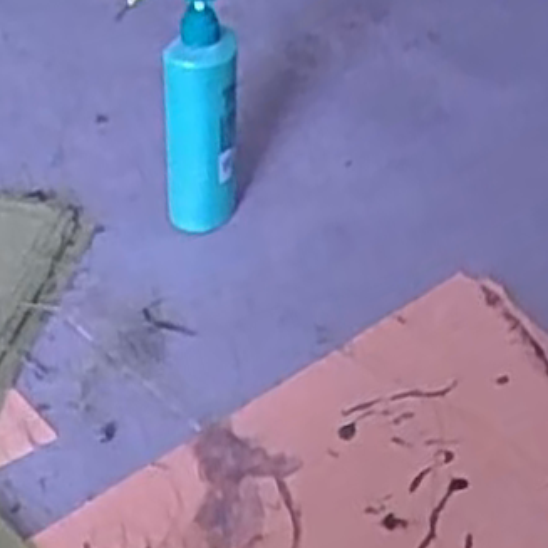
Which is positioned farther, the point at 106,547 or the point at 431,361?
the point at 431,361

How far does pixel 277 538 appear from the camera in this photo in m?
0.97

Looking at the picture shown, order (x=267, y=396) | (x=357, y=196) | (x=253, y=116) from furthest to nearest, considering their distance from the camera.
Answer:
(x=253, y=116) → (x=357, y=196) → (x=267, y=396)

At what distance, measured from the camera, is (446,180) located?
4.526 ft

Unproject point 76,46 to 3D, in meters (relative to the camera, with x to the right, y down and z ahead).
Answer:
(-0.248, -0.284, 1.598)

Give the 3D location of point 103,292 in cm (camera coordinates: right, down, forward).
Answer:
(-16.5, 1.8, 120.1)

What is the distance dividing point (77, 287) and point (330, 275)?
9.94 inches

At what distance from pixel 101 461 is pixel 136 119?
0.55 meters

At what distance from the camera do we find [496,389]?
1.12m

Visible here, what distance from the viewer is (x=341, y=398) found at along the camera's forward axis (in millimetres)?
1088

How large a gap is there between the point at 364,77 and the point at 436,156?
7.31 inches

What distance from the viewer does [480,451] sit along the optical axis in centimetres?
106.0

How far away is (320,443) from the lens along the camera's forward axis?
1.05 m

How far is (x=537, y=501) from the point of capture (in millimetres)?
1017

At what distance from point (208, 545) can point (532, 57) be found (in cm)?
92.9

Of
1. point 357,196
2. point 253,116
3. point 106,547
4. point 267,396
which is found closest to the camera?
point 106,547

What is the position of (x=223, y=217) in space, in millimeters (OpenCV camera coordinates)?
(-53, -59, 1315)

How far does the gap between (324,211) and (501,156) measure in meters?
0.26

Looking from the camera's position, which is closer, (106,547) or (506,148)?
(106,547)

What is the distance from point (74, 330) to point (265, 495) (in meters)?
0.27

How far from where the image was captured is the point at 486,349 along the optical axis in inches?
45.86

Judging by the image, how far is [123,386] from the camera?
43.27 inches
